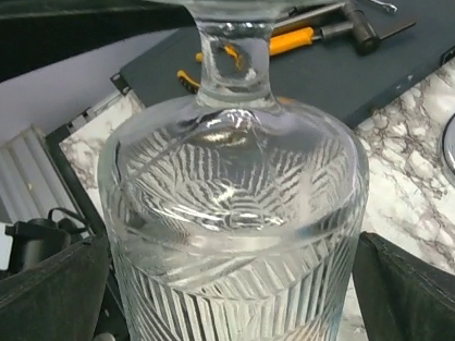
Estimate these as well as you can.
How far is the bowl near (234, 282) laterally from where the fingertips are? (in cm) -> 0.3 centimetres right
